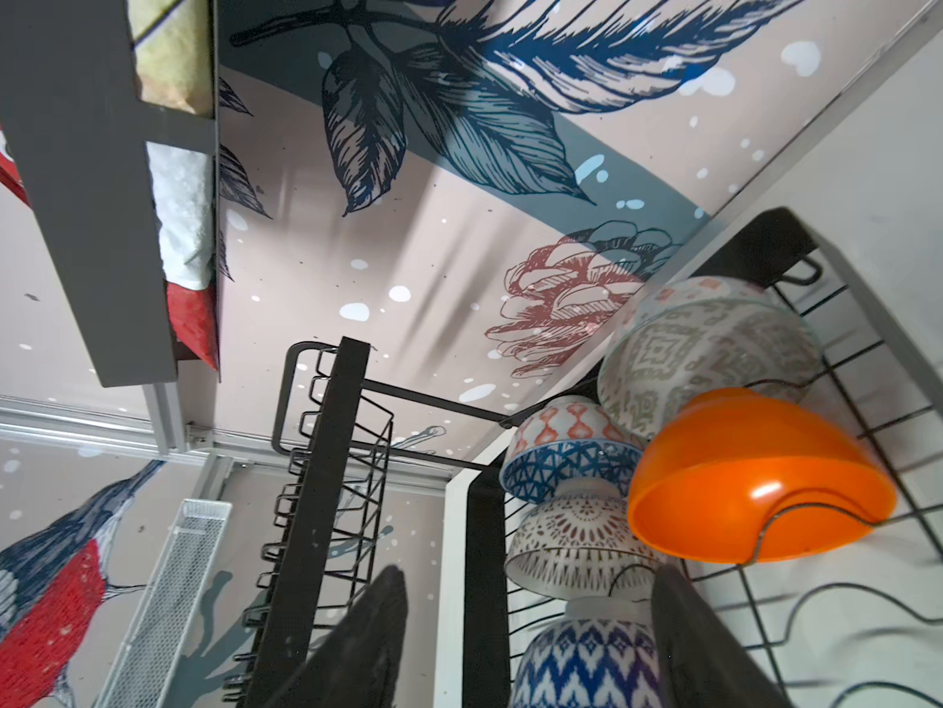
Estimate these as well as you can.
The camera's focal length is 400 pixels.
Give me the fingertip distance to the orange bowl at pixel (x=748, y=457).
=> 10.5 centimetres
